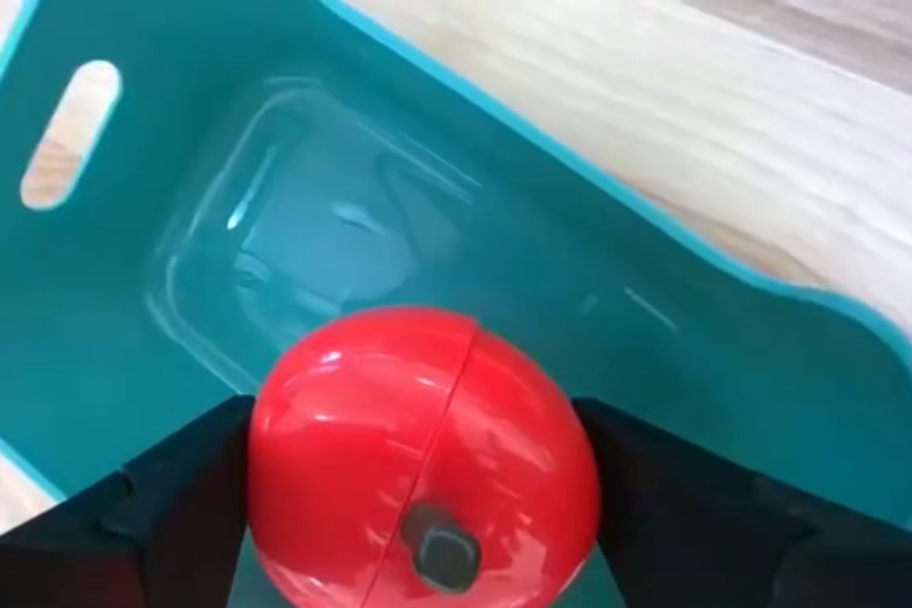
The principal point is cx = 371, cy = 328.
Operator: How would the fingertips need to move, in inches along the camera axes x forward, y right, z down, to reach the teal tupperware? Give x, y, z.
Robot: (1.3, -1.0, -2.1)
